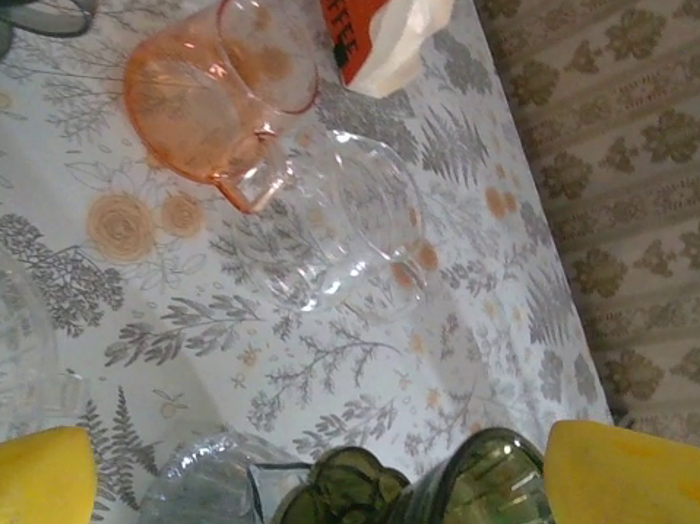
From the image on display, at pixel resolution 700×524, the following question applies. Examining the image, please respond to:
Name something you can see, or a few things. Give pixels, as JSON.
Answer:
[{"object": "dripper", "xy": [450, 518]}]

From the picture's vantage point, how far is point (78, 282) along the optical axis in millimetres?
285

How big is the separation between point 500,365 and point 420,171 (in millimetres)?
209

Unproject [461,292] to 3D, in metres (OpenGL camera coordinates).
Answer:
(0.107, -0.029, -0.562)

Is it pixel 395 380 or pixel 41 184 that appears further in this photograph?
pixel 395 380

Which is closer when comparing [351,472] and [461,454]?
[461,454]

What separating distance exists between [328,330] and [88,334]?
0.175m

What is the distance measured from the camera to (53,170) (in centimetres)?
29.0

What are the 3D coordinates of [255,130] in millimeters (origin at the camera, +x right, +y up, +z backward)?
(-54, 74, -316)

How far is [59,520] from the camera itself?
8.1 cm

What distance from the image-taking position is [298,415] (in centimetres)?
37.3

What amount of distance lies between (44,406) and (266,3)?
13.97 inches

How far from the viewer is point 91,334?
0.283 metres

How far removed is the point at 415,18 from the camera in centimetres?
46.9

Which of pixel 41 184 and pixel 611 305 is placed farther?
pixel 611 305

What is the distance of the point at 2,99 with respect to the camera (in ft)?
0.912

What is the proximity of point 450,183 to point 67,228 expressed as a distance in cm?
41.3

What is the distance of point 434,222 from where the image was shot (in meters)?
0.560
